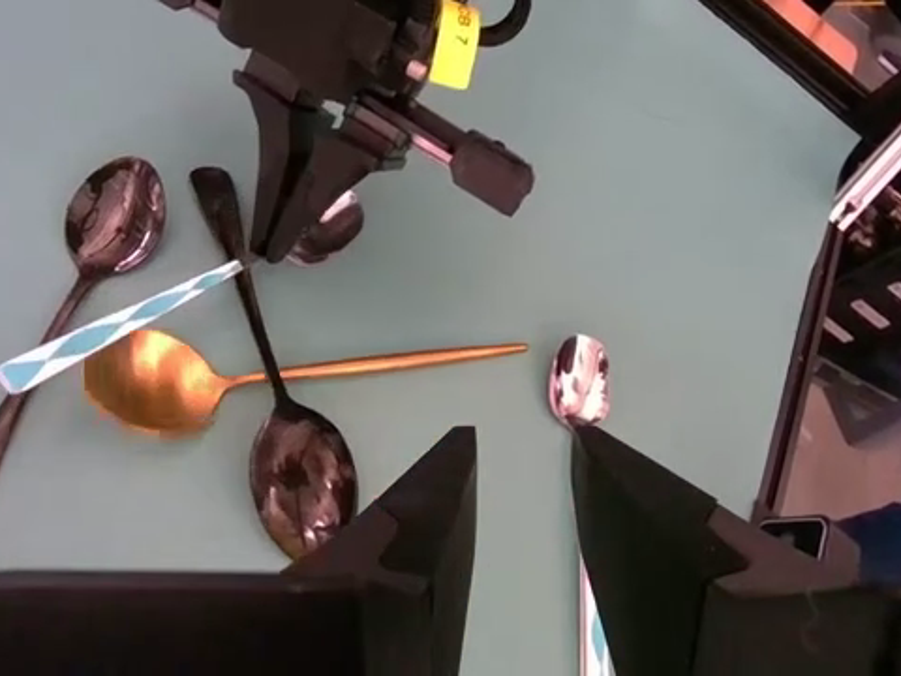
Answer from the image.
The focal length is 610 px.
Ignoring sideways offset, the gold spoon seen at (160, 384) is ahead of the fingertips along the approach axis by 4.9 inches.
The scene depth at the pale striped handle seen at (122, 329) is 9.8 inches.
